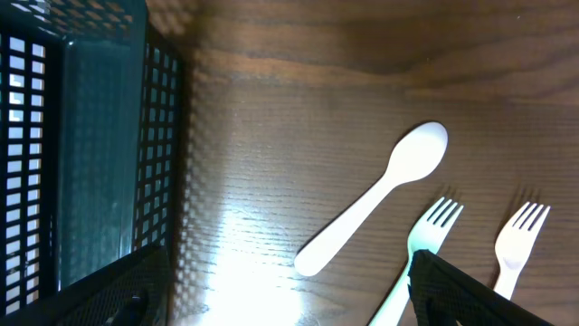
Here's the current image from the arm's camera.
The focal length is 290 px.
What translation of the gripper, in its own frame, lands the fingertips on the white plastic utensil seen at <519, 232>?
18.0 cm to the right, 7.2 cm down, 11.2 cm forward
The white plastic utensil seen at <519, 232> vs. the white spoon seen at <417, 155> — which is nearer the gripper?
the white spoon
